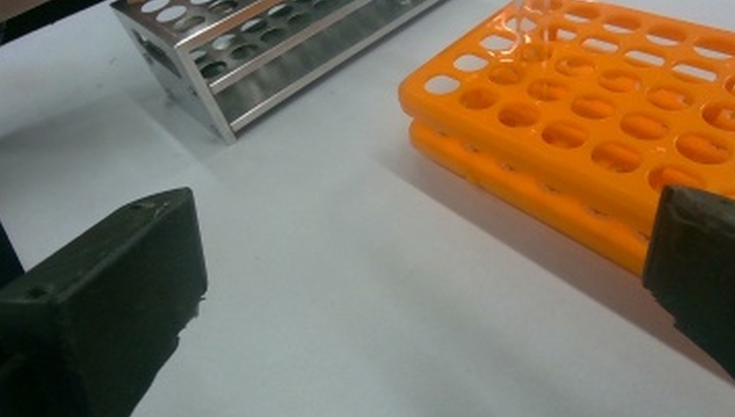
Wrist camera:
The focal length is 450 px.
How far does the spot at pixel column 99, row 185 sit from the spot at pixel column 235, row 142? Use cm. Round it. The distance is about 9 centimeters.
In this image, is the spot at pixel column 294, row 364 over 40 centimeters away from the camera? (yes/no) No.
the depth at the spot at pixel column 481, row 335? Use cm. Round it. Somewhere near 18 centimeters.
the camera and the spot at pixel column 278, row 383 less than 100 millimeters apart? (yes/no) No.
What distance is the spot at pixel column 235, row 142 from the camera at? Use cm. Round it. I'd say 30 centimeters.
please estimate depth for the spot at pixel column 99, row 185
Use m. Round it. Depth: 0.30 meters.
